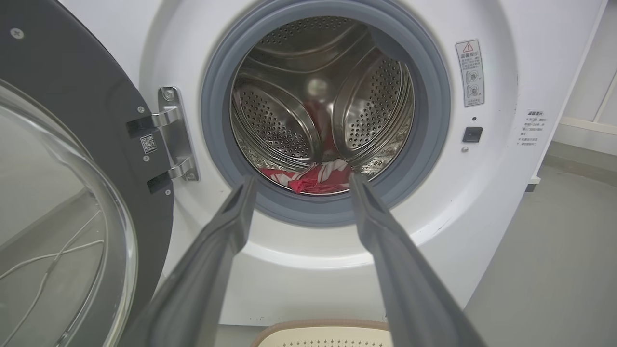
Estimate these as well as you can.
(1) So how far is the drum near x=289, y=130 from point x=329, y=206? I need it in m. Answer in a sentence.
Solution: The direct distance between the drum near x=289, y=130 and point x=329, y=206 works out to 0.380 m.
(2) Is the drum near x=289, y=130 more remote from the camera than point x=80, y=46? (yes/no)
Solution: Yes
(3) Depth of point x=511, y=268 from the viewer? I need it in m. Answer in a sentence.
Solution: The distance between the lens and point x=511, y=268 is 0.689 m.
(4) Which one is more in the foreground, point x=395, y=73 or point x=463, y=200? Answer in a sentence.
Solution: Of the two, point x=395, y=73 and point x=463, y=200, the one nearest the camera is point x=463, y=200.
